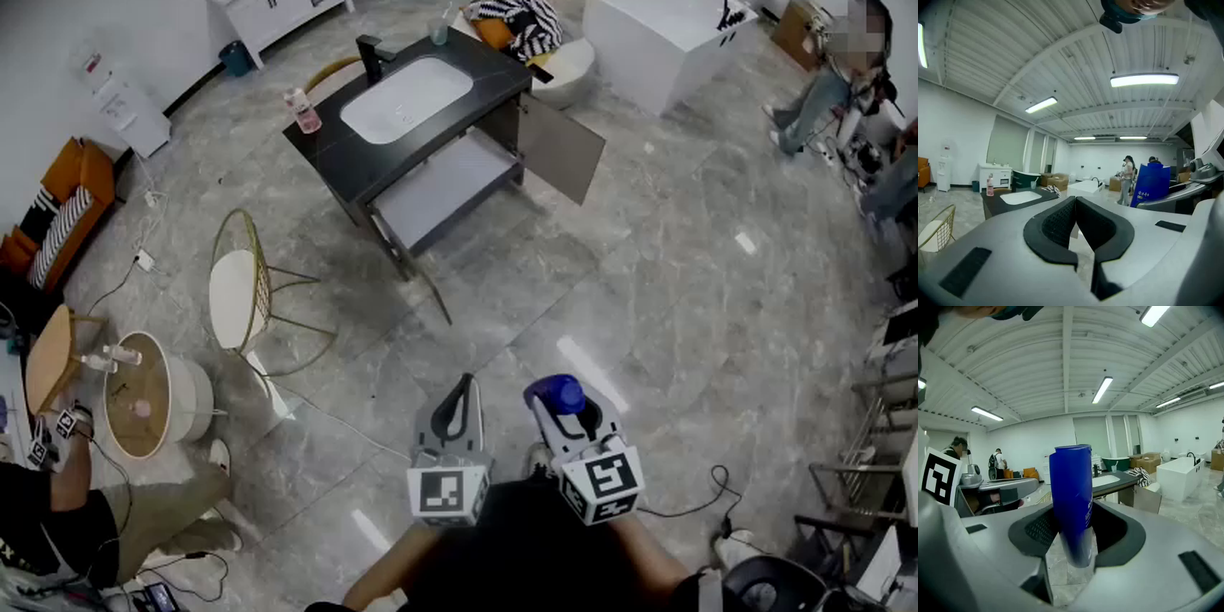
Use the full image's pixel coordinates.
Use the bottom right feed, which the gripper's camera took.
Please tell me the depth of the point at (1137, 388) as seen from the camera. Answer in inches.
Around 76.5 in.
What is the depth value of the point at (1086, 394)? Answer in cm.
241.7 cm, roughly.
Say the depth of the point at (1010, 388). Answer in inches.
Maybe 61.8 in.
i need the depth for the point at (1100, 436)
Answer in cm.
Roughly 379.3 cm.
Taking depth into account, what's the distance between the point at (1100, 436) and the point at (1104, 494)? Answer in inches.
I'd say 132.8 in.
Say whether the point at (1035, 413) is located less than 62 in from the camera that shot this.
nope
